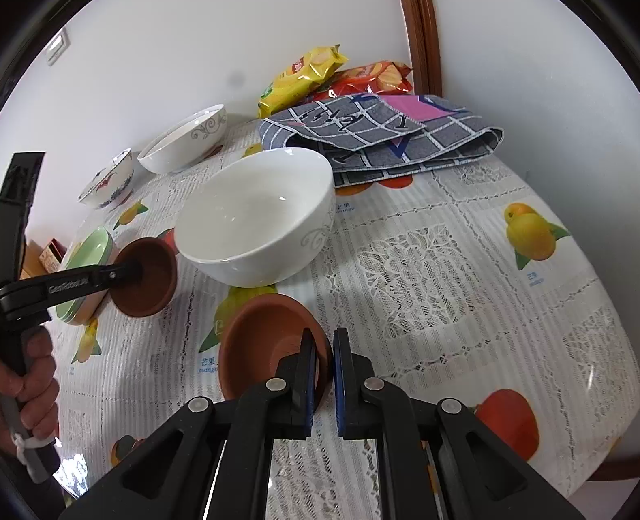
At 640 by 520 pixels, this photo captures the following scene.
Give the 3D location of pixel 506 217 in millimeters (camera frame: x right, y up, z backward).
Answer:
(165, 40, -175)

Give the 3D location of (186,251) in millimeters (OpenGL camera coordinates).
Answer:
(-87, 7, -146)

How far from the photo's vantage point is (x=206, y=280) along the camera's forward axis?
206 millimetres

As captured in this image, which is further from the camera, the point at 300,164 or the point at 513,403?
the point at 300,164

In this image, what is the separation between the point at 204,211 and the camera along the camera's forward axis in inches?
7.43

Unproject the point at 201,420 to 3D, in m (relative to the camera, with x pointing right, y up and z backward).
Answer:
(-0.032, -0.042, -0.051)

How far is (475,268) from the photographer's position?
0.15 metres

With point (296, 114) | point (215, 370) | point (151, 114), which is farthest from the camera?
point (151, 114)

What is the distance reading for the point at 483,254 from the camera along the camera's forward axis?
0.524 feet

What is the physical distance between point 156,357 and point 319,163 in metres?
0.20

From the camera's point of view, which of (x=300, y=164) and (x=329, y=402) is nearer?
(x=329, y=402)

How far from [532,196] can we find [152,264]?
1.220 ft

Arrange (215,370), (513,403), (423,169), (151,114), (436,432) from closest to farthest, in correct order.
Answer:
(436,432), (513,403), (215,370), (423,169), (151,114)

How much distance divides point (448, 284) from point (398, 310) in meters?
0.04

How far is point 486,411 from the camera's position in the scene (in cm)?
9.7

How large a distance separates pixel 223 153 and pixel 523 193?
0.43 metres

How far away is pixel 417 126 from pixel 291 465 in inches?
12.69

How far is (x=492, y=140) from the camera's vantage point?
0.634ft

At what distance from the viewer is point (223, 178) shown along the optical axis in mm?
202

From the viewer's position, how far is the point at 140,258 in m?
0.18

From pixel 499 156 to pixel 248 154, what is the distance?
1.439ft

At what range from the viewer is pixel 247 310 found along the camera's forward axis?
0.381 ft

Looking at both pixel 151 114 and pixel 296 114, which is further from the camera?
pixel 151 114
